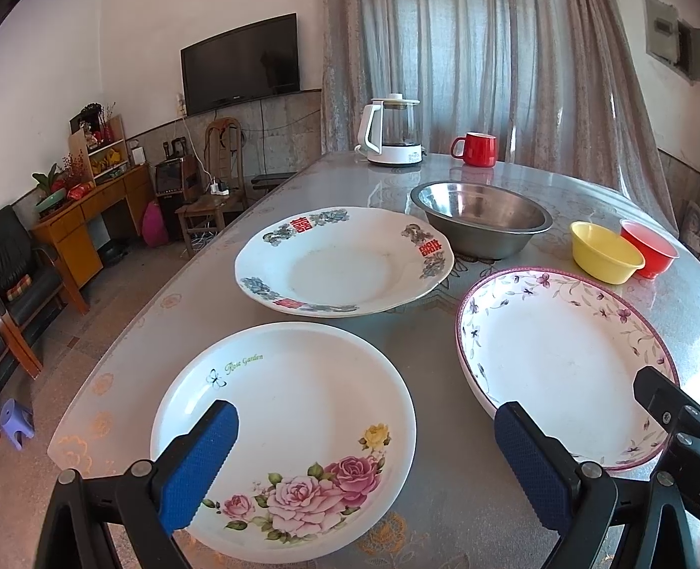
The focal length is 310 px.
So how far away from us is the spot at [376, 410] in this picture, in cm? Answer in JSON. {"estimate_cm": 17}
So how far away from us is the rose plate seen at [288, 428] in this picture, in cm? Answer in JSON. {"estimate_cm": 16}
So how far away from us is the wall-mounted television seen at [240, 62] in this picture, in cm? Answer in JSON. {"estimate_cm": 167}
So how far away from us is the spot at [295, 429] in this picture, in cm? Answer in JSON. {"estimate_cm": 16}
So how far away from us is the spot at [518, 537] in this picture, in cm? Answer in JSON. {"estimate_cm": 10}
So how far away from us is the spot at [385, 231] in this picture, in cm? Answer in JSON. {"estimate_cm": 33}
